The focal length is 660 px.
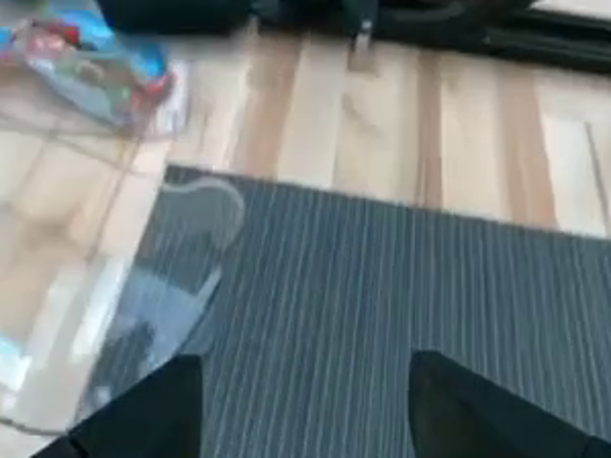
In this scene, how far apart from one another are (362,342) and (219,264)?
0.369 ft

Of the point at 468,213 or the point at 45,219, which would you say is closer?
the point at 45,219

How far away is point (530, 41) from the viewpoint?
26.46 inches

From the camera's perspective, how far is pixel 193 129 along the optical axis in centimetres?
55.1

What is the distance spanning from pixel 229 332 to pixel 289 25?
13.90 inches

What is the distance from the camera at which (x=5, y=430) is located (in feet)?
1.19

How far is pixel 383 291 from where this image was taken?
1.528ft

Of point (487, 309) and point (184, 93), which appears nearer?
point (487, 309)

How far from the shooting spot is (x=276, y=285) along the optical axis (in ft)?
1.50

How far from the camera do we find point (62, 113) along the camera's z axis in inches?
21.31

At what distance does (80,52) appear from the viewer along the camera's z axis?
553 mm

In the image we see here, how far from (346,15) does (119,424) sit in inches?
24.46

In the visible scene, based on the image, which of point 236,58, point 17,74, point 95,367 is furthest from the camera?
point 236,58

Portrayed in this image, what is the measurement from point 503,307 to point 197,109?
29.5 centimetres

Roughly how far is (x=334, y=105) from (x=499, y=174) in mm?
152

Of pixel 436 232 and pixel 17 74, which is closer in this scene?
pixel 436 232

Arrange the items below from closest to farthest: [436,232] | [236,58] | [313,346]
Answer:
[313,346], [436,232], [236,58]

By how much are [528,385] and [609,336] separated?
7.9 cm

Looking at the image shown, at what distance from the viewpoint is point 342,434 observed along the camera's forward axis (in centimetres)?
39.0

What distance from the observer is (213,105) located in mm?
574

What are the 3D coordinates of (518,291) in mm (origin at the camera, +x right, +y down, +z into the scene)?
(150, 45, 482)

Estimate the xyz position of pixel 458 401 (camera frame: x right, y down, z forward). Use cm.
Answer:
(2.0, 2.2, 8.6)

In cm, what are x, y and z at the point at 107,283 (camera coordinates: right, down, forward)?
(-13.5, 3.7, 43.8)
